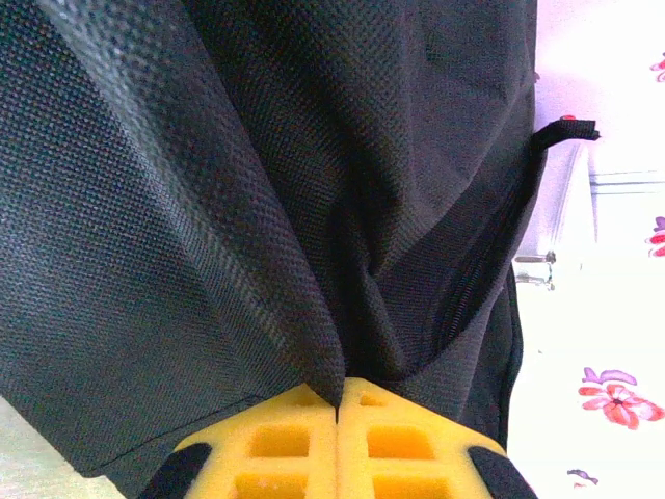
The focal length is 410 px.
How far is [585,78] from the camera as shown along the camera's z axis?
503 millimetres

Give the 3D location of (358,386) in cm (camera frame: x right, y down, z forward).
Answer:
(0.6, 2.9, 8.5)

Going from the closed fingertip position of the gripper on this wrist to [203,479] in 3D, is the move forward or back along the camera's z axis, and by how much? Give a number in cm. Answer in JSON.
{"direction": "back", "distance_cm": 4.0}

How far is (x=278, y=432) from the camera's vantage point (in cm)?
7.1

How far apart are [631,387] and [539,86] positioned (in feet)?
1.583

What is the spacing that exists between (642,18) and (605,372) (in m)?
0.516

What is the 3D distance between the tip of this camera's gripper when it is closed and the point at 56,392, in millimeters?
82

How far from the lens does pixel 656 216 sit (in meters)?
0.676

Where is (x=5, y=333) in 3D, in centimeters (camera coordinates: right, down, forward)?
(-8.3, 2.1, 10.2)

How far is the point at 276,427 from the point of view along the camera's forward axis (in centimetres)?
7.1

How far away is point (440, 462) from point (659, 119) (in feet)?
2.230

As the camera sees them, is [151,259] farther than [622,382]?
No

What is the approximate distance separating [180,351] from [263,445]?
0.052 m

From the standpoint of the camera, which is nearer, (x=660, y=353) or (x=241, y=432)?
(x=241, y=432)

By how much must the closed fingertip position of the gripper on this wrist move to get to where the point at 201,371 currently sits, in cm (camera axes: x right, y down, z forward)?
(-3.8, 0.5, 2.0)

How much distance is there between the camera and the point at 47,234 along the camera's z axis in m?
0.093

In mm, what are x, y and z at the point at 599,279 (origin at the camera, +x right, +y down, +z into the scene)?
(460, 52, 699)

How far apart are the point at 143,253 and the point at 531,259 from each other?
41.8 centimetres

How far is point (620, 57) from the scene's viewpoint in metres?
0.461

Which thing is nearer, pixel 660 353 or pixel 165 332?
pixel 165 332

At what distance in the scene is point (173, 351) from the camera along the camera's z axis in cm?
11.3

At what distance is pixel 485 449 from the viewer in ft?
0.207

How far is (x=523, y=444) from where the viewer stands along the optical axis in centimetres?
69.4

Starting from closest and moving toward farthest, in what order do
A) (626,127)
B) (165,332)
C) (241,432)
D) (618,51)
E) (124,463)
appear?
(241,432), (165,332), (124,463), (618,51), (626,127)

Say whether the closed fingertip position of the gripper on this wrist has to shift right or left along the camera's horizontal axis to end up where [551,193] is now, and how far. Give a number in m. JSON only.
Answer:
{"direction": "right", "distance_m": 0.250}

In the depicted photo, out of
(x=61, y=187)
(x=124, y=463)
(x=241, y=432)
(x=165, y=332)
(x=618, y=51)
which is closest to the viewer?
(x=241, y=432)
